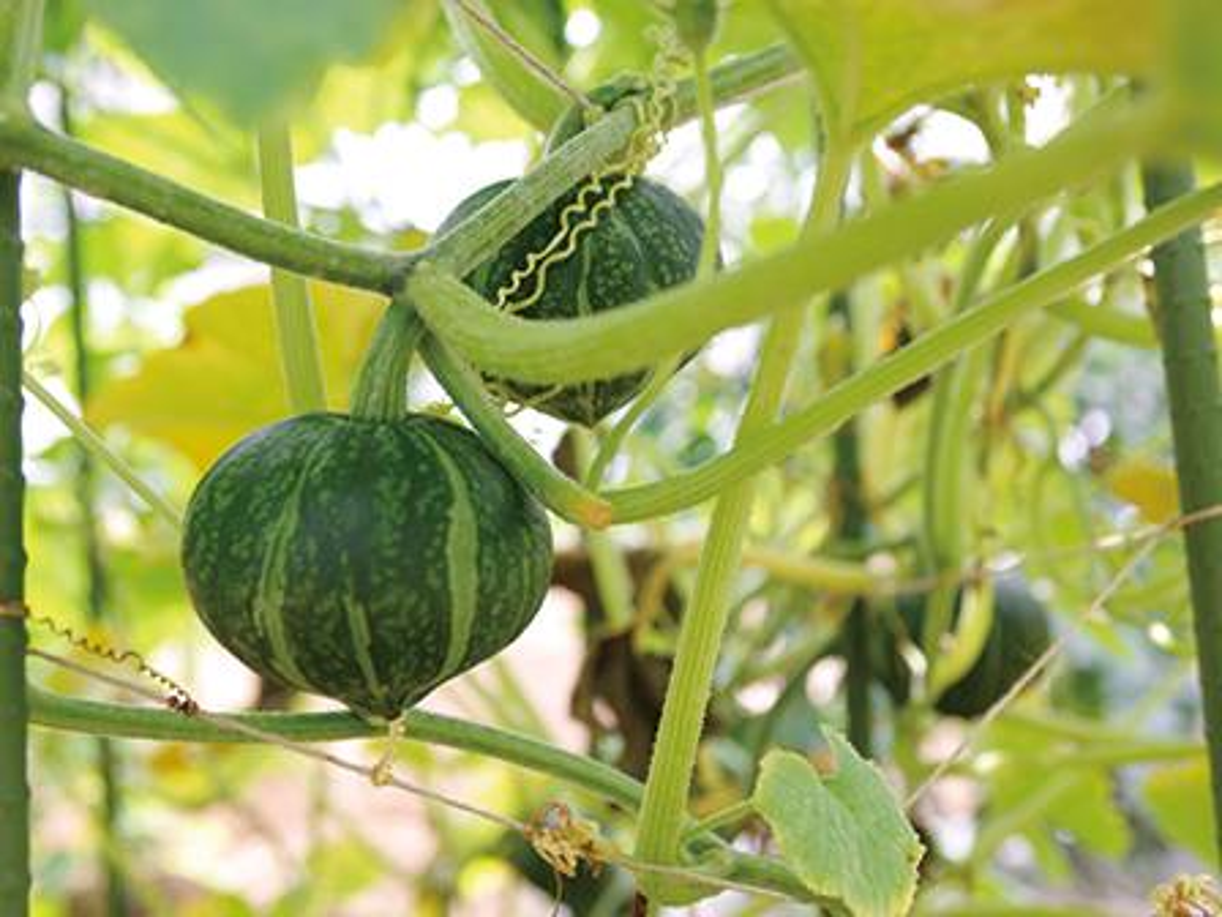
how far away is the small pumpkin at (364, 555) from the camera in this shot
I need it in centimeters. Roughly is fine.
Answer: roughly 48cm
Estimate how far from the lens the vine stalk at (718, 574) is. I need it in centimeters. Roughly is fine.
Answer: roughly 52cm
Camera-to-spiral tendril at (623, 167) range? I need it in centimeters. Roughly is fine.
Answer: roughly 58cm
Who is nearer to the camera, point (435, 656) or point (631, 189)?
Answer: point (435, 656)
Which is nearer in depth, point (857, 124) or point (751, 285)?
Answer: point (751, 285)
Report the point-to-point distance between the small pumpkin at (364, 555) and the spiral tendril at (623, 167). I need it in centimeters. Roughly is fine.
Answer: roughly 18cm
